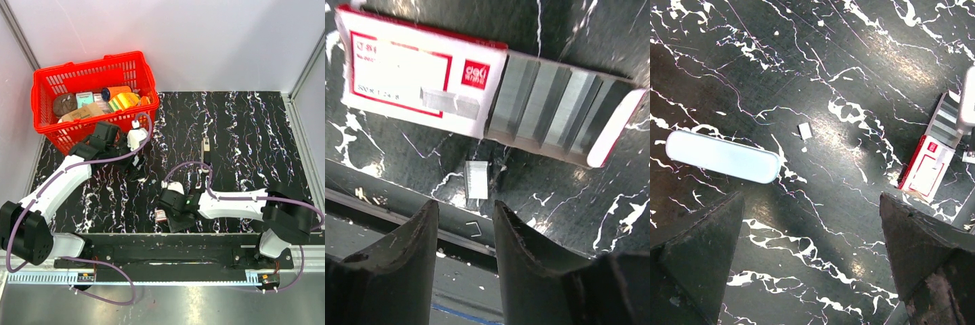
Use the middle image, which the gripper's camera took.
Depth-wise, along the approach, the single loose staple at (478, 228) lies in front of the fingers by 1.4 centimetres.
Depth-wise, along the approach, the white-and-red staple box at (417, 74) lies in front of the fingers by 2.3 centimetres.
Compared with the fingertips, the white-and-red staple box at (417, 74) sits off to the side by 2.0 centimetres left.
The sideways correction needed to align the end effector with the single loose staple at (478, 228) is 0.8 centimetres right.
